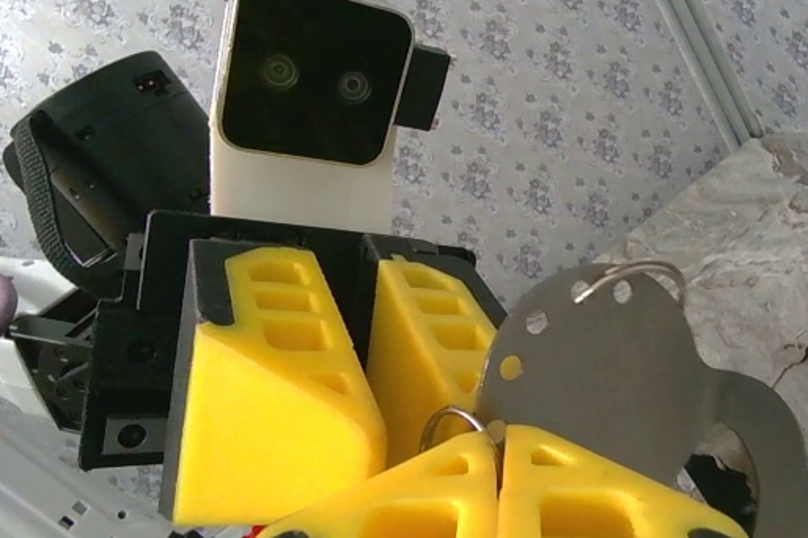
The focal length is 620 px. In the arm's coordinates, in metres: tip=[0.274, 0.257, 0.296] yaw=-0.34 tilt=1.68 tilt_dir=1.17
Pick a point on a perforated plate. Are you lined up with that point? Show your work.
Perforated plate: pixel (606, 372)
Where the gripper would land, going straight down: below the image
Offset right in the image ≈ 0.019 m
Offset up in the image ≈ 0.011 m
Image right, in the arm's axes = (cos(yaw), sin(yaw)) = (cos(-0.34), sin(-0.34)) = (0.943, -0.333)
Image up, in the arm's axes = (-sin(yaw), cos(yaw)) = (0.333, 0.943)
Move = offset right * image right + offset up * image up = 0.019 * (0.943, -0.333) + 0.011 * (0.333, 0.943) = (0.022, 0.004) m
New position = tip + move = (0.274, 0.257) + (0.022, 0.004) = (0.296, 0.261) m
Length of the move = sqrt(0.022^2 + 0.004^2) = 0.022 m
Lined up (within 0.02 m)? 0.022 >= 0.02, so no
